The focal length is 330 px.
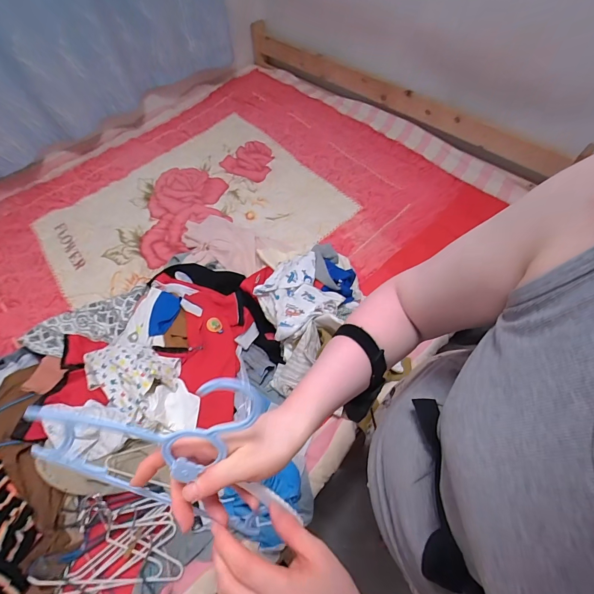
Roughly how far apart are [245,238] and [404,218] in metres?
0.622

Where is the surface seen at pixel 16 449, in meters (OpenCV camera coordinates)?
(-0.709, 0.385, 0.839)

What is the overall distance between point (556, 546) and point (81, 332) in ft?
3.995

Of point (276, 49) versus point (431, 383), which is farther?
point (276, 49)

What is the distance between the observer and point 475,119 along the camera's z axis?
4.080 ft

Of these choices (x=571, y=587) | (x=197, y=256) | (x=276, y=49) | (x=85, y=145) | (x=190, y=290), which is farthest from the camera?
(x=276, y=49)

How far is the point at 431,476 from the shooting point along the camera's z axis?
0.375m

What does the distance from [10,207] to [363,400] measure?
5.728 ft

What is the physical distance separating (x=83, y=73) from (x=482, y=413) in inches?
71.90

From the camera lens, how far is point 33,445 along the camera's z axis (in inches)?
33.24

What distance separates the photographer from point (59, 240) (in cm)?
135.5

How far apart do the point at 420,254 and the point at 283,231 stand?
523 millimetres

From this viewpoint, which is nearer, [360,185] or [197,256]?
[197,256]

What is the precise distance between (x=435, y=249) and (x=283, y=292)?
0.613 metres

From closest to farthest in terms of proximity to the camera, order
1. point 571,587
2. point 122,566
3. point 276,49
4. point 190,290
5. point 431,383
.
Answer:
point 571,587 → point 431,383 → point 122,566 → point 190,290 → point 276,49

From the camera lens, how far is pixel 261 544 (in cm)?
34.4

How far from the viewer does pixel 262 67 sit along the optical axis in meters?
1.871

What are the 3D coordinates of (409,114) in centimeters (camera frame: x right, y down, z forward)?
(49.6, -80.2, 146.1)

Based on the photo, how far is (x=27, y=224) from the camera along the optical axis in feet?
4.544

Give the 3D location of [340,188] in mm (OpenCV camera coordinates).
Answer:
(186, -465, 1423)

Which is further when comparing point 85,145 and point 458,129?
point 85,145

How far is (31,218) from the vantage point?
143.2 cm

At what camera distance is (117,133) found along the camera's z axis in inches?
64.63
